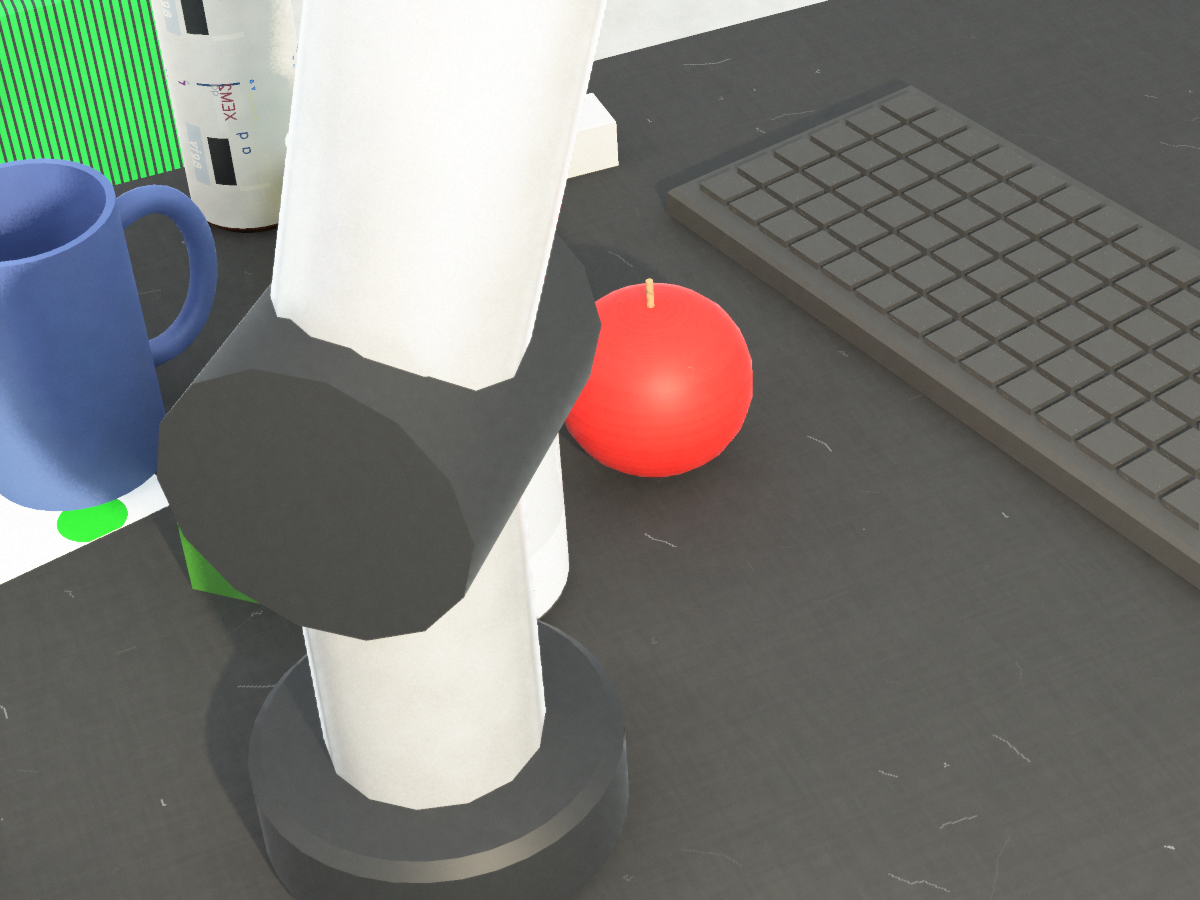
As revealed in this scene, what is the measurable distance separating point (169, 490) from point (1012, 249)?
40.3cm

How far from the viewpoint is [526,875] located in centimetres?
58.4

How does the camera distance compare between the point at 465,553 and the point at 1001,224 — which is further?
the point at 1001,224

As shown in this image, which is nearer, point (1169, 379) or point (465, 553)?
point (465, 553)

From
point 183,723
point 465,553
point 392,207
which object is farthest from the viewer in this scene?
point 183,723

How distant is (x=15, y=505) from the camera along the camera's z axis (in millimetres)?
754

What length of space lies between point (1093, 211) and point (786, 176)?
12.1 centimetres

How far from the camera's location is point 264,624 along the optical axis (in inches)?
27.59

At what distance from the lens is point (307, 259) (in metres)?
0.483

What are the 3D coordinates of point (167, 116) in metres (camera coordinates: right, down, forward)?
(-0.477, -0.368, 2.382)

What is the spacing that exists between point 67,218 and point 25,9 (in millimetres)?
1602

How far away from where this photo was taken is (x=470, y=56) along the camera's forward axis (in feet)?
1.417

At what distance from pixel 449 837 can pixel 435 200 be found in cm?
20.1

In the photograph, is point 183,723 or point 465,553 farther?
point 183,723

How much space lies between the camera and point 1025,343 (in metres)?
0.768

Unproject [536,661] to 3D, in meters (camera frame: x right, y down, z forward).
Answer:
(-0.018, 0.058, 0.595)

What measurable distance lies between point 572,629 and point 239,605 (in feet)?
0.364

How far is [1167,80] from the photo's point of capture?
0.936m

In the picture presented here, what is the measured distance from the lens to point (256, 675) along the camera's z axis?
0.683 metres

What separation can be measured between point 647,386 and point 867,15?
357 mm

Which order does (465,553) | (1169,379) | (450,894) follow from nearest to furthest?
(465,553)
(450,894)
(1169,379)

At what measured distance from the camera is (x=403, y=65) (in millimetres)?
435

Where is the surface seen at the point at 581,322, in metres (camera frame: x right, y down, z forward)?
(-0.005, -0.032, 0.548)
